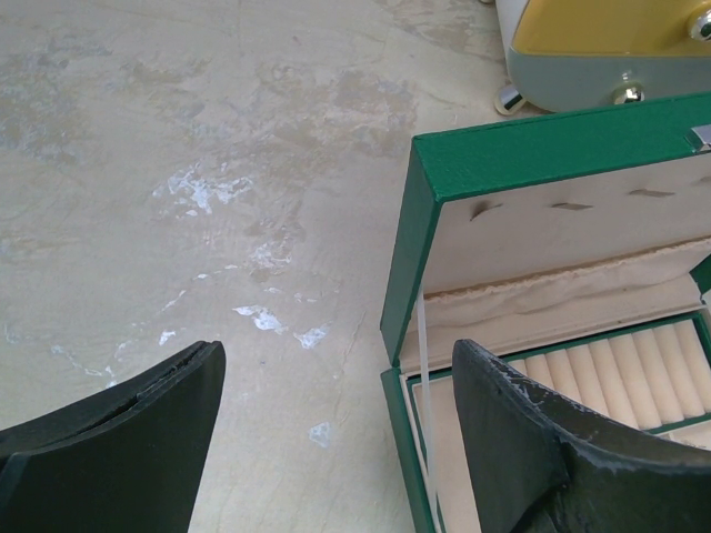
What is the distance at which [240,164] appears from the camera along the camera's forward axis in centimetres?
39.3

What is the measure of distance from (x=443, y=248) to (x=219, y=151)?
9.76 inches

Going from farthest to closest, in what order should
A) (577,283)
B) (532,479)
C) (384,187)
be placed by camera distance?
(384,187) → (577,283) → (532,479)

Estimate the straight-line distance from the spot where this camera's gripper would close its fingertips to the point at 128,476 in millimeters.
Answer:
72

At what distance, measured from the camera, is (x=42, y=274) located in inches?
14.03

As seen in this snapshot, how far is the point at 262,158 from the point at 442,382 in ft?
0.751

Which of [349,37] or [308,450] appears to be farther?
[349,37]

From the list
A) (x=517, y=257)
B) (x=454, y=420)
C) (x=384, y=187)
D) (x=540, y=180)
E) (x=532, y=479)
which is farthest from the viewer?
(x=384, y=187)

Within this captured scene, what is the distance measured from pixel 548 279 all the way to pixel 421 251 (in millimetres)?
120

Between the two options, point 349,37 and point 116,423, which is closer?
point 116,423

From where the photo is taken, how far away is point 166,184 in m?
0.383

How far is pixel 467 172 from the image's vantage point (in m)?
0.159

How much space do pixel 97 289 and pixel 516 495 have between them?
34.9 centimetres

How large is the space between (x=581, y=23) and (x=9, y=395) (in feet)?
1.504

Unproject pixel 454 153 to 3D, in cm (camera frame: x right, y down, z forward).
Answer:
(3.4, -3.8, 16.2)

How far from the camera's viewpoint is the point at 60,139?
1.273 ft

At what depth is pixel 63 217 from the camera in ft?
1.213

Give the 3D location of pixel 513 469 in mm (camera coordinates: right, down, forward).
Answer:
(31, 39, 91)

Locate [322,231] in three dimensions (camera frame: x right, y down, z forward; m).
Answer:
(-0.026, -0.028, 0.382)

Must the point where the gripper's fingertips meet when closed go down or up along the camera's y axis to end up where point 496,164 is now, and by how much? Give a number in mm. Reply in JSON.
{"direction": "up", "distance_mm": 61}

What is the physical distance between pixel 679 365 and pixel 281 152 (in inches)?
13.15

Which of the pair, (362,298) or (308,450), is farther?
(362,298)

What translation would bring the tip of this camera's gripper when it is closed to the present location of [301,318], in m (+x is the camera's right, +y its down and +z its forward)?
(-0.035, 0.013, 0.213)

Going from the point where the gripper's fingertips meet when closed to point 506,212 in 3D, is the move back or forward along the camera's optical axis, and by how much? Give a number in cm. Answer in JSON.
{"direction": "forward", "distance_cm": 5.8}

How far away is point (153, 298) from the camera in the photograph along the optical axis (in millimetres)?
357

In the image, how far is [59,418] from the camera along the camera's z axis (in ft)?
0.277

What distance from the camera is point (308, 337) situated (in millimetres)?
358
